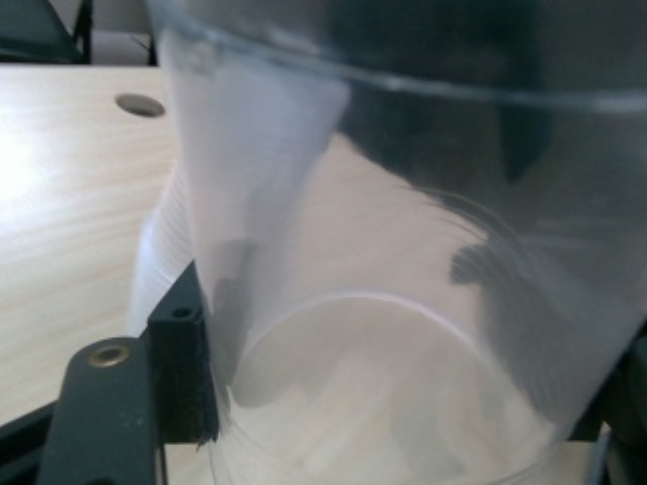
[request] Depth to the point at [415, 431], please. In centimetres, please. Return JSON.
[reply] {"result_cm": 6.4}
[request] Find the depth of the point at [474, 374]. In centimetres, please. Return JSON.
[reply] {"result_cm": 6.3}
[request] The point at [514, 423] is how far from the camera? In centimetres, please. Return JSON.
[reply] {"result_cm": 6.4}
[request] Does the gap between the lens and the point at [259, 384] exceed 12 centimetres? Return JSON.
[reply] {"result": false}
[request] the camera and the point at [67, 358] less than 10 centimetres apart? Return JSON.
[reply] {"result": false}
